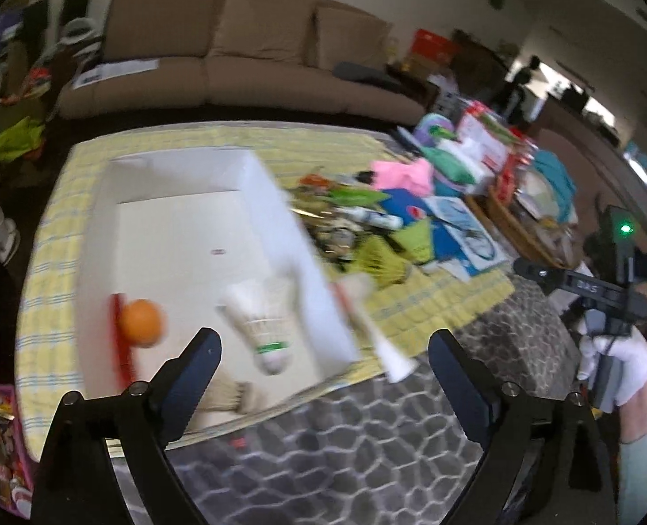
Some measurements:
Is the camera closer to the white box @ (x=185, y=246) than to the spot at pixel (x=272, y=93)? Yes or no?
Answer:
yes
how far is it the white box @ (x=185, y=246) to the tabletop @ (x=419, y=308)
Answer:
30.3 cm
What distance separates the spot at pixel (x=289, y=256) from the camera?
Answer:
27.6 cm
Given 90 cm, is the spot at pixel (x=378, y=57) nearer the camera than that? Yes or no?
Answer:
no
